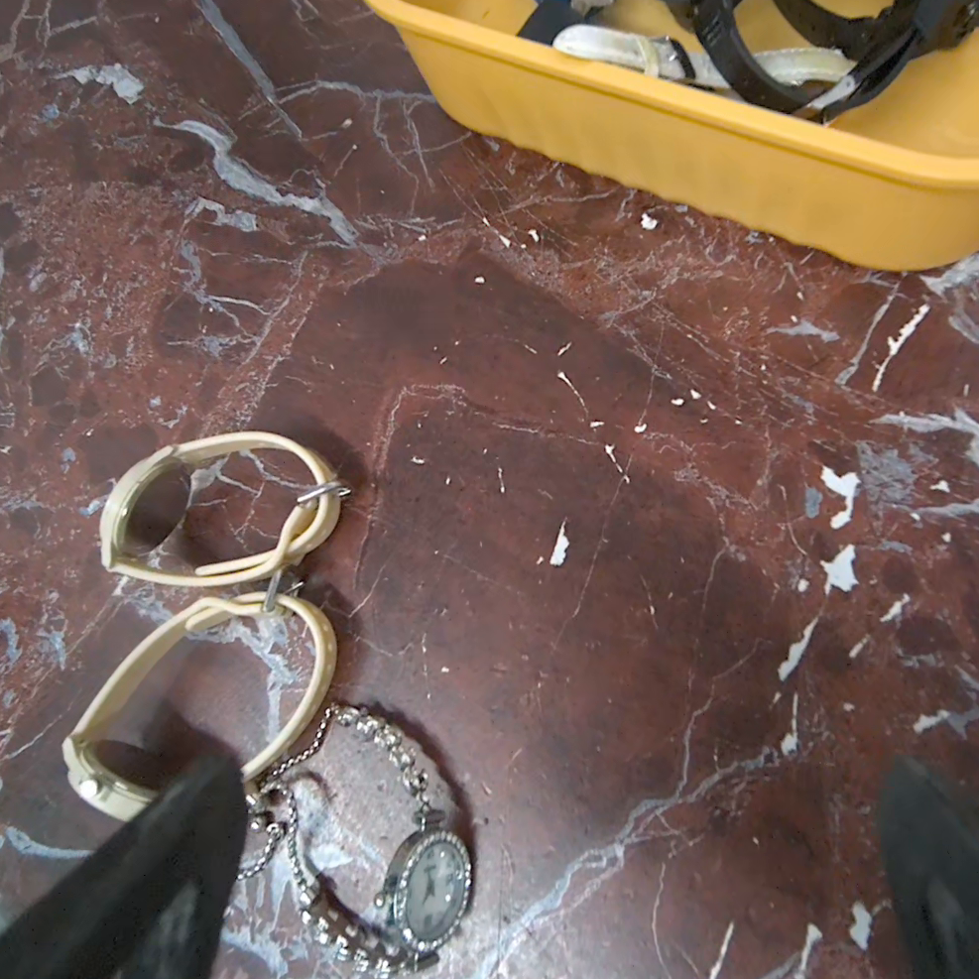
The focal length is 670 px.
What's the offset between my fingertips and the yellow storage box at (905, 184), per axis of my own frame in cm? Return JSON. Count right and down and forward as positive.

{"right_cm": 8.7, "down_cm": -5.8, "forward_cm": 11.3}

